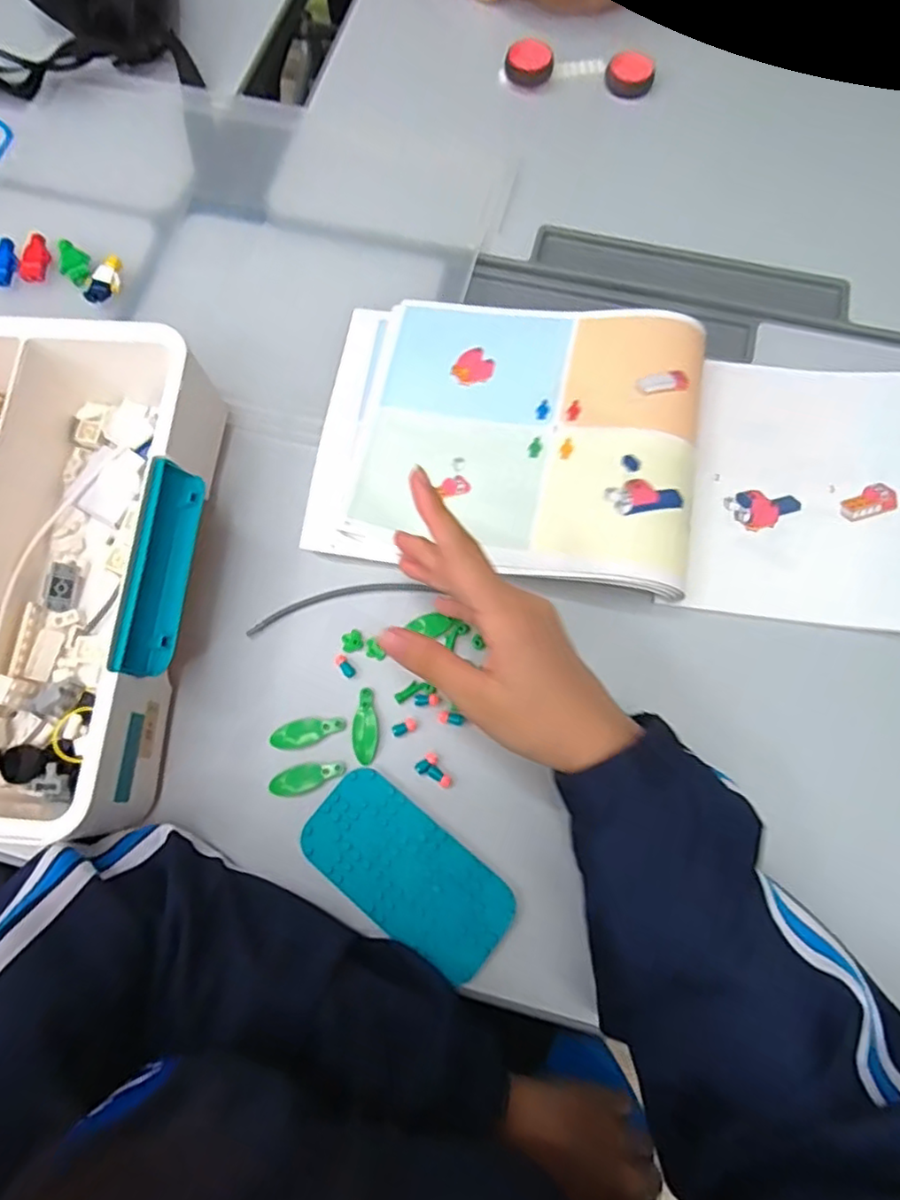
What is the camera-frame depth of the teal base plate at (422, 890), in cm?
36.5
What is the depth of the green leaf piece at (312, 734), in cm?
39.6
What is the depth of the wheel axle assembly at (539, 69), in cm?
54.3
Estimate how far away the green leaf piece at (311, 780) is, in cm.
38.4
